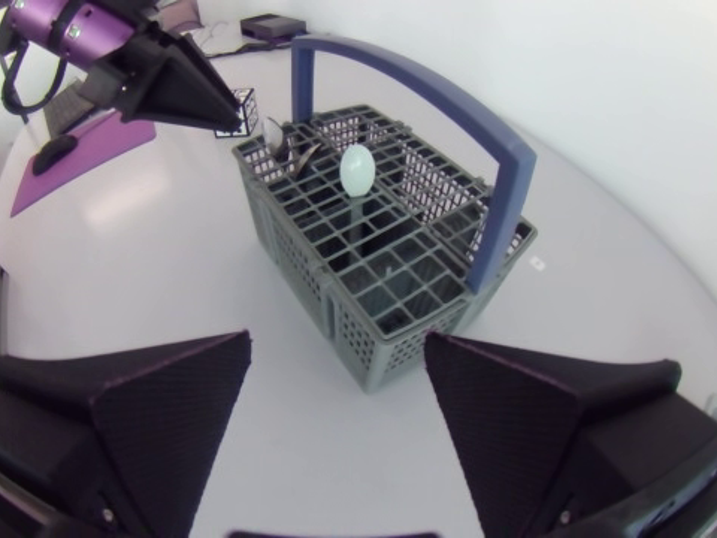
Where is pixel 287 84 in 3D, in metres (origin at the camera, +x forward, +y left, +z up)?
(0.610, 0.142, 0.376)

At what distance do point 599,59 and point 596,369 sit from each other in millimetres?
566

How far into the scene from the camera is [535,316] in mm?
318

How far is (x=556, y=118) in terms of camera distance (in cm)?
48.5

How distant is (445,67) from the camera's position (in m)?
0.61

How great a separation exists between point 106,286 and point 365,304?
1.048ft

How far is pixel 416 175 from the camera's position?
10.14 inches

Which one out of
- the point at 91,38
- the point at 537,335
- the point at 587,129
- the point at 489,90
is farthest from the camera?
the point at 489,90

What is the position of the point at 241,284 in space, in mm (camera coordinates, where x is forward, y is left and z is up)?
(328, 118, -17)

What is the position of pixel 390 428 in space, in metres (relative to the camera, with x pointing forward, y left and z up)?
(0.254, -0.027, -0.129)

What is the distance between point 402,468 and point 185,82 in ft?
1.02

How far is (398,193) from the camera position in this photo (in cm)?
24.0

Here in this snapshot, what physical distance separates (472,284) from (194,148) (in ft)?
1.56

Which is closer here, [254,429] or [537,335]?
[254,429]

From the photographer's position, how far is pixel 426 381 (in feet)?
0.91

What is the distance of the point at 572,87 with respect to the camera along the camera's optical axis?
42.4cm

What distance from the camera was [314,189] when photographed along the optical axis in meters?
0.24

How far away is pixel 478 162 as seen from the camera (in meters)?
0.47

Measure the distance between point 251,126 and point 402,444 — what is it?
49.2 centimetres

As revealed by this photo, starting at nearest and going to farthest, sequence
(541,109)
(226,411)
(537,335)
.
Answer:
(226,411)
(537,335)
(541,109)

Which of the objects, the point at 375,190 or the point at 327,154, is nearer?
the point at 375,190

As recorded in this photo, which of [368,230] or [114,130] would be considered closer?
[368,230]

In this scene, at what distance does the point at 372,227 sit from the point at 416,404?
15.3 cm
